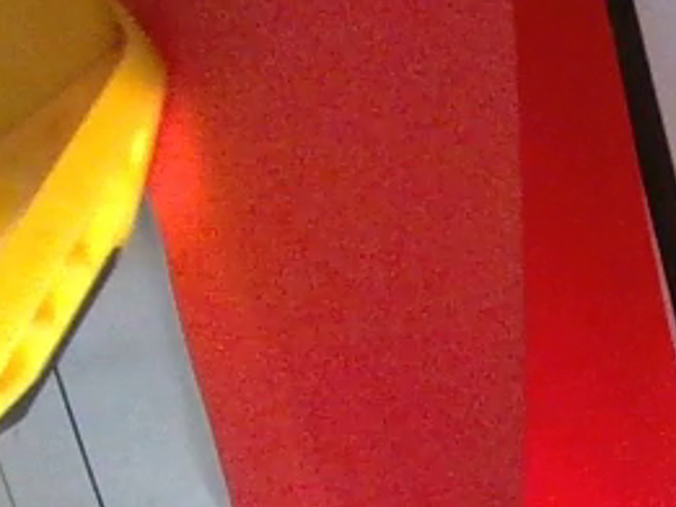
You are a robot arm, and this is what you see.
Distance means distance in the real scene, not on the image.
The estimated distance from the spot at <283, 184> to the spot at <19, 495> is 23.7 cm.
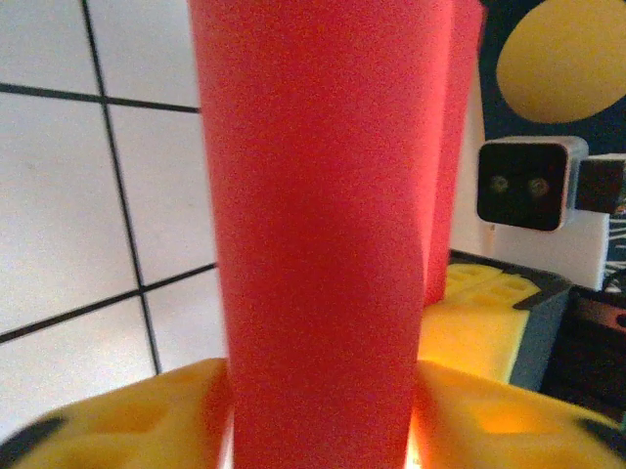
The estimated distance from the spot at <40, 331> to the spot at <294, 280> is 15.4 cm.
